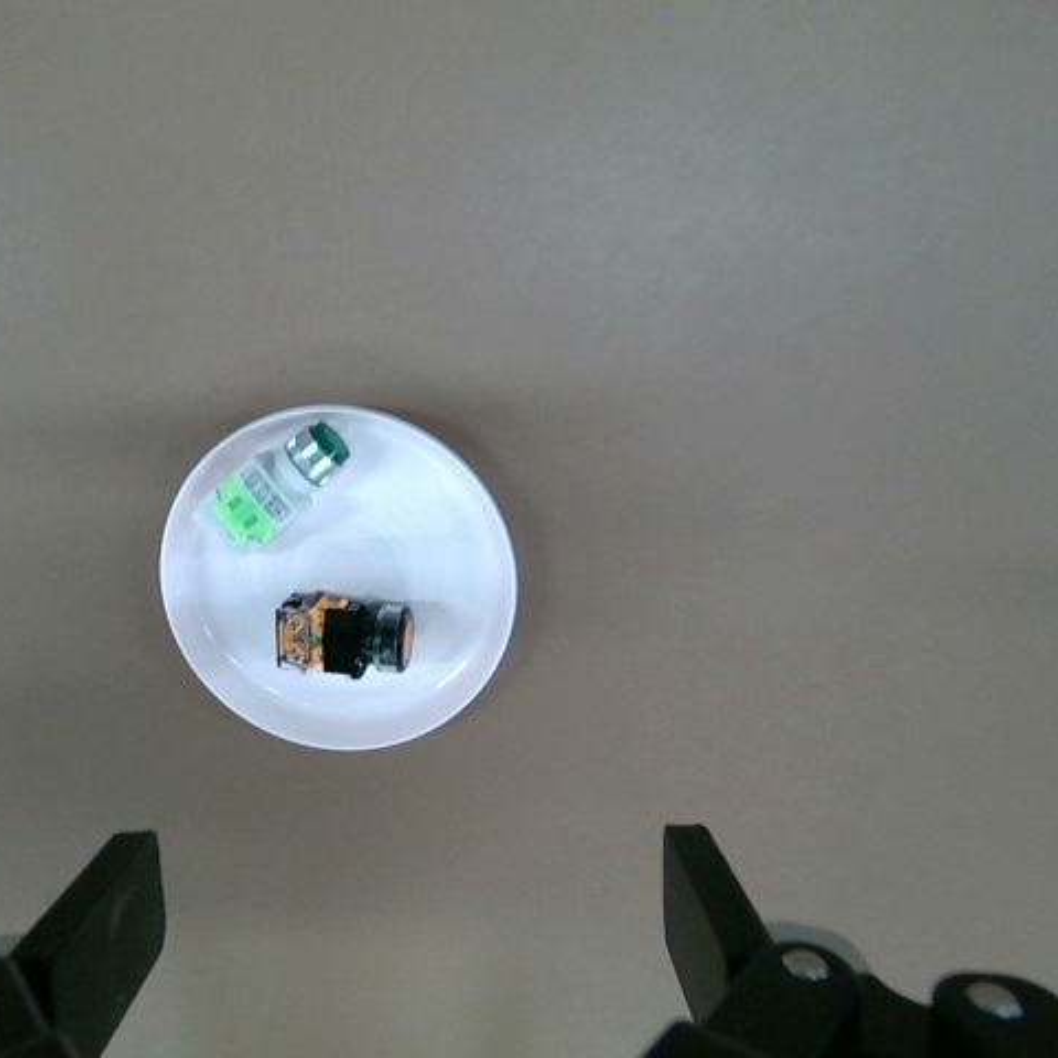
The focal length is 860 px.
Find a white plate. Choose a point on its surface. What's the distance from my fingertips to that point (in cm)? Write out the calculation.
Where the fingertips would meet: at (411, 842), depth ≈ 16.4 cm
White plate: at (406, 527), depth ≈ 44.2 cm
Forward = object depth - fingertip depth = 44.2 - 16.4 = 27.8 cm
Right of the fingertips ≈ -2.1 cm
Down from the fingertips ≈ -6.2 cm
Distance = √(forward² + right² + down²) = √(27.8² + (-2.1)² + (-6.2)²) = 28.6 cm
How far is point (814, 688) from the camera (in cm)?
45.3
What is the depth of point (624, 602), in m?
0.448
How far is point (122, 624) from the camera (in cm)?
46.9
